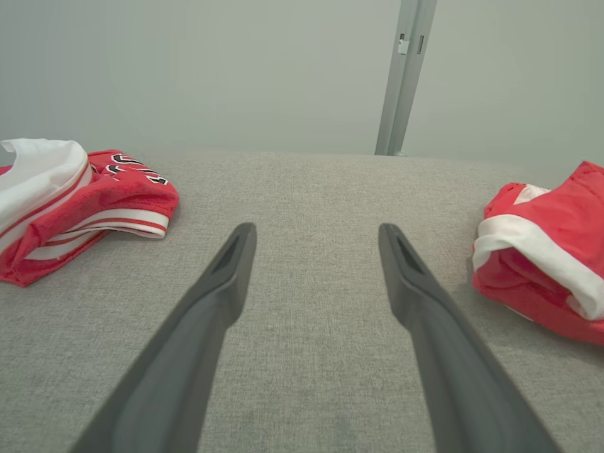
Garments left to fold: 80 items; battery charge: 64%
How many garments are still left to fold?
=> 80 items
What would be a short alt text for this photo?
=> Gripper facing crumpled sportswear on fabric
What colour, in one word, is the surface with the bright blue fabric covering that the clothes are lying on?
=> Grey
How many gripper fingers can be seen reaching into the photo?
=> There are two gripper fingers.
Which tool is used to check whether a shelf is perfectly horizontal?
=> A spirit level
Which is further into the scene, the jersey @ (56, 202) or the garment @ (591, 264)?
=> The jersey
